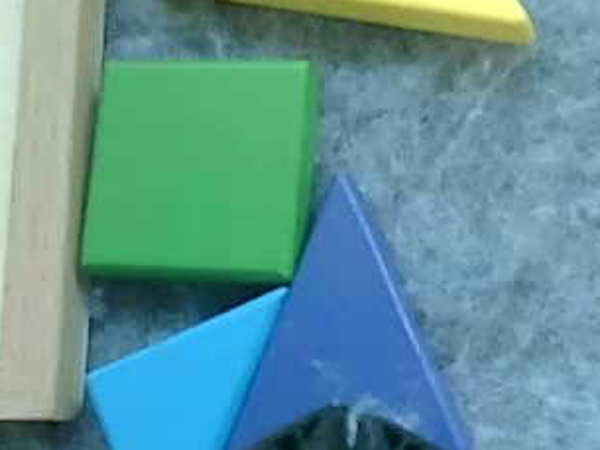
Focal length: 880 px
### Can you tell me if the green square is too wide for a gripper that opens to 1.6 centimetres?
A: No
B: Yes
B

### Which is it in the photo: is the blue-purple triangle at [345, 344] to the left or to the right of the green square?
A: left
B: right
B

### To get to the green square, what vertical direction in the photo does the blue-purple triangle need to move in?
A: up
B: down
A

